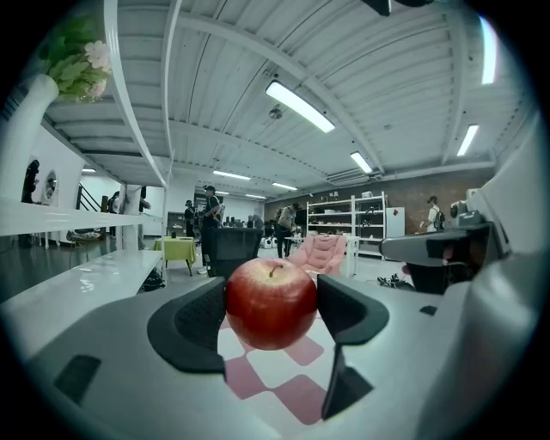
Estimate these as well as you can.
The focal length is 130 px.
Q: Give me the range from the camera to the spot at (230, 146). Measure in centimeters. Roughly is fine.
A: 281 centimeters
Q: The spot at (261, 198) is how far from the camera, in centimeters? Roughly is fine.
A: 569 centimeters
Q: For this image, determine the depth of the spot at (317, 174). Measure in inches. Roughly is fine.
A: 163 inches
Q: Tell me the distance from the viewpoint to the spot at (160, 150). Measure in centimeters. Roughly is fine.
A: 115 centimeters
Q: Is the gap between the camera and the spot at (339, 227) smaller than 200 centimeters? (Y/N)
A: N
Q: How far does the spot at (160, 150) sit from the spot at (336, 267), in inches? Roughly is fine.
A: 98 inches
